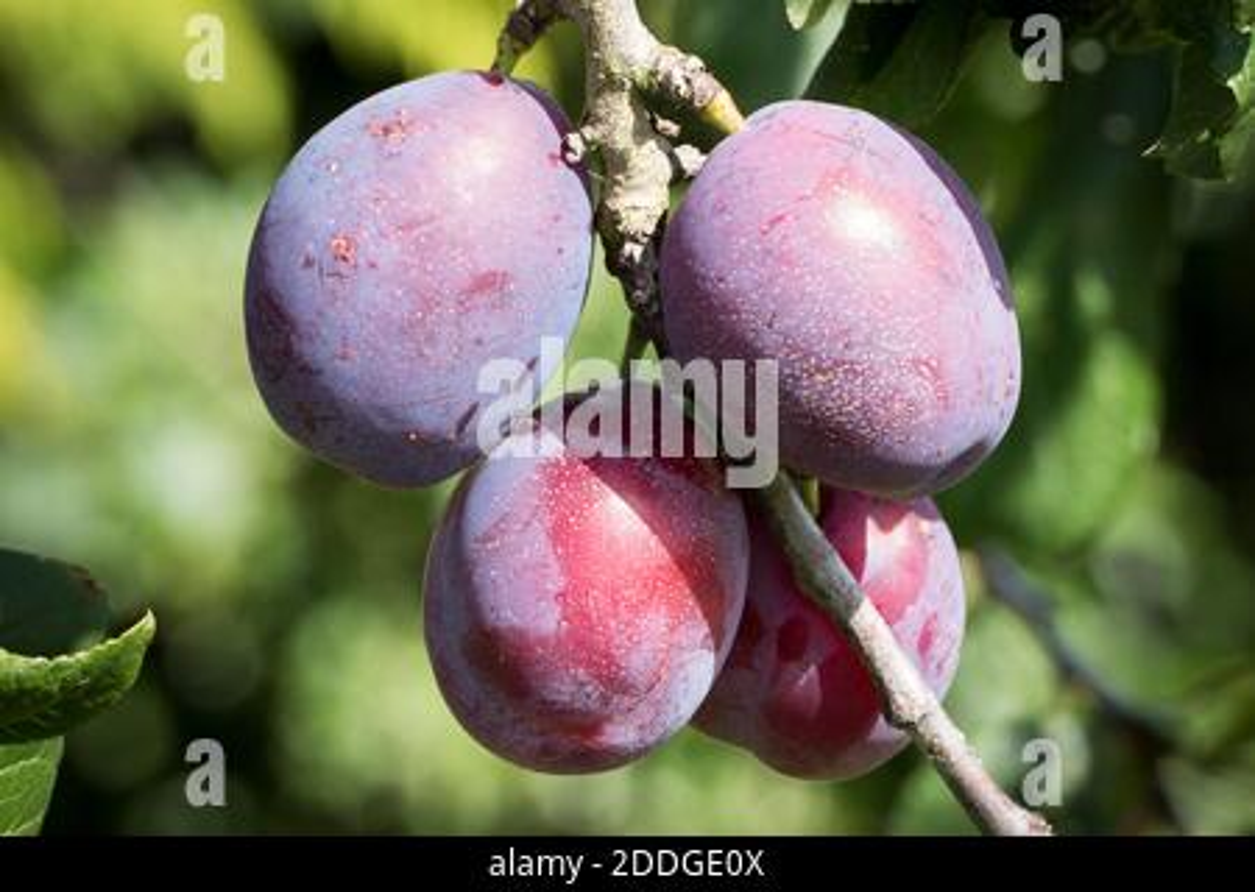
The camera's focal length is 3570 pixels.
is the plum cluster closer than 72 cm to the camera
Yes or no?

Yes

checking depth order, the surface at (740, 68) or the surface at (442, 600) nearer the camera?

Going with the surface at (442, 600).

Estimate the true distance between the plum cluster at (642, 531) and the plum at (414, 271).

4 cm

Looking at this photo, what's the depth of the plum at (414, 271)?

41 cm or so.

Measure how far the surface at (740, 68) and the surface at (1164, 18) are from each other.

That's roughly 8 cm.

